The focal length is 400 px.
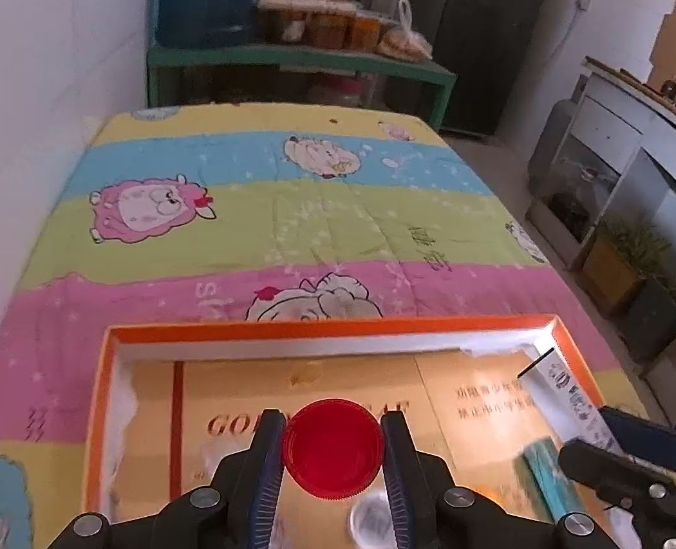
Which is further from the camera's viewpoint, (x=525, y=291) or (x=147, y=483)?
(x=525, y=291)

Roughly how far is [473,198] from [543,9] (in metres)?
2.23

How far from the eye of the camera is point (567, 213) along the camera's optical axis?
4.576 ft

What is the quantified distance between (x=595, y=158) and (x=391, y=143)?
3.911 ft

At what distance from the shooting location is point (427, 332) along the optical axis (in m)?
0.24

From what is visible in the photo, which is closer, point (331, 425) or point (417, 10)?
point (331, 425)

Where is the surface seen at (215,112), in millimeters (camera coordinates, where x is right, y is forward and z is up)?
(-171, 516, 234)

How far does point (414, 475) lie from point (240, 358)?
15.7 centimetres

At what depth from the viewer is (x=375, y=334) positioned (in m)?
0.23

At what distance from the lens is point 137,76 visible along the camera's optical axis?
696mm

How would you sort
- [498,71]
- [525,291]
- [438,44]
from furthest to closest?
[498,71]
[438,44]
[525,291]

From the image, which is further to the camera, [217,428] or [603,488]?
[217,428]

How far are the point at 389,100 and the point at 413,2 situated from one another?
66.2 cm

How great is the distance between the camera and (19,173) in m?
0.25

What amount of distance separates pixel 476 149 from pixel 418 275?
2.04m

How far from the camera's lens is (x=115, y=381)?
0.605 feet

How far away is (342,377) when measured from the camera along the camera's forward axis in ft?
0.75

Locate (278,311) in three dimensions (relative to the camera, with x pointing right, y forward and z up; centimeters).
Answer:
(-3.9, 25.7, -2.4)

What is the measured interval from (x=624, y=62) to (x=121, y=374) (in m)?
2.24

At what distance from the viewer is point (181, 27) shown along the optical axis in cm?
78.5

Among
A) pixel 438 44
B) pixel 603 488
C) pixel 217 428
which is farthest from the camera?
pixel 438 44

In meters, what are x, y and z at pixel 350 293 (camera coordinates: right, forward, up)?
(0.009, 0.281, -0.013)

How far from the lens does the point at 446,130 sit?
216.4cm
